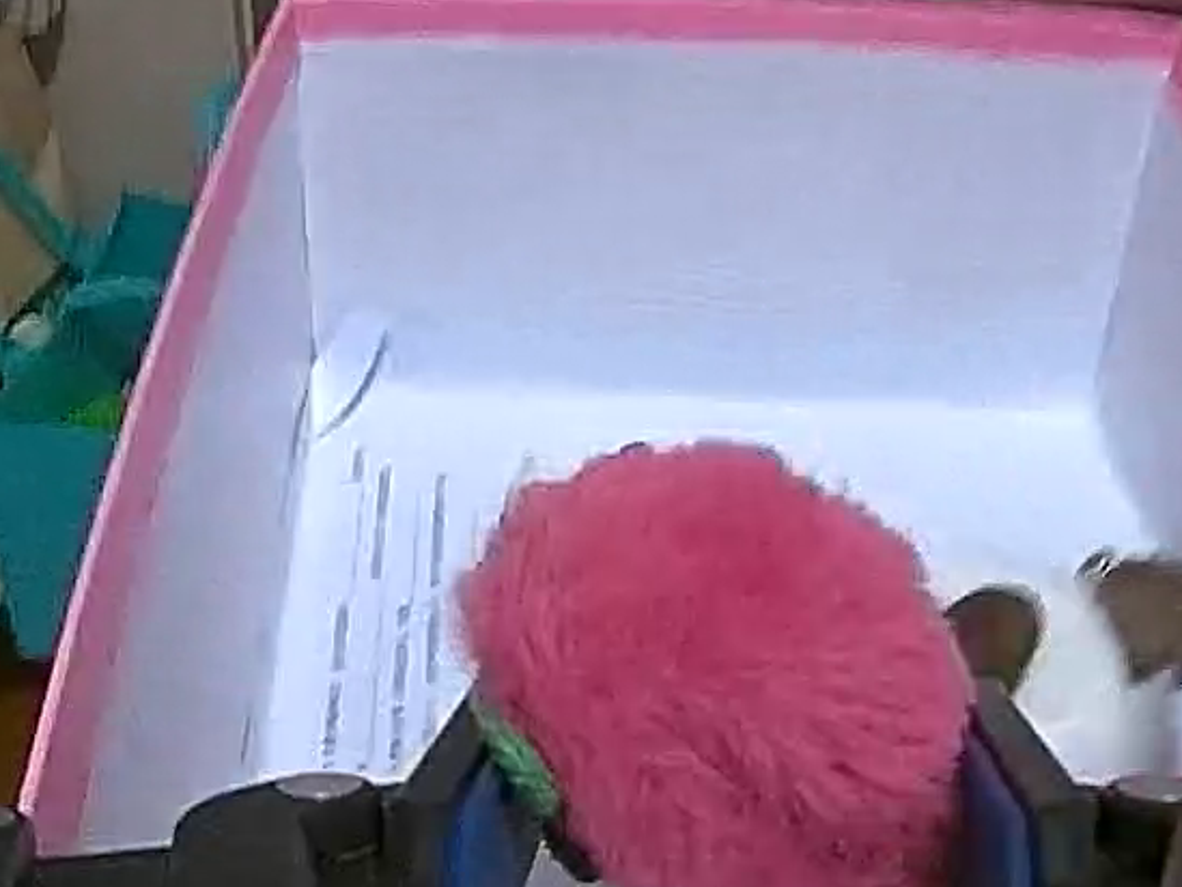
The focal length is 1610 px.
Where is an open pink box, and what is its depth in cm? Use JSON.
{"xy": [192, 347], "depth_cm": 24.2}
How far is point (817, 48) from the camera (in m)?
0.347
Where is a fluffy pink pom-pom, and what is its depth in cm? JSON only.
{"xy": [720, 705], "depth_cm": 12.0}
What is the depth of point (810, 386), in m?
0.397
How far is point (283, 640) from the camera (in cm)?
31.9
